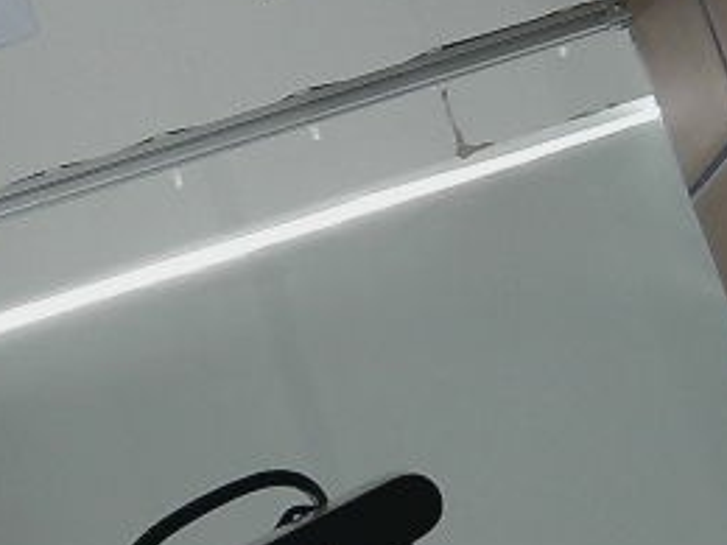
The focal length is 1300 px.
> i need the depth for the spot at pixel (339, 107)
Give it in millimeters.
Maybe 1581 mm.
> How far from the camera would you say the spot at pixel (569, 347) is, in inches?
Its depth is about 100.6 in.
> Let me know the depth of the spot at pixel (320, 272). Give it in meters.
Roughly 2.602 m.
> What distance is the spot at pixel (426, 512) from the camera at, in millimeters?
Maybe 400 mm.
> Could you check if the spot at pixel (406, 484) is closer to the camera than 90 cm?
yes
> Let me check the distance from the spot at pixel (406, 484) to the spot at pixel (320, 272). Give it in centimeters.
Close to 219.9 cm.
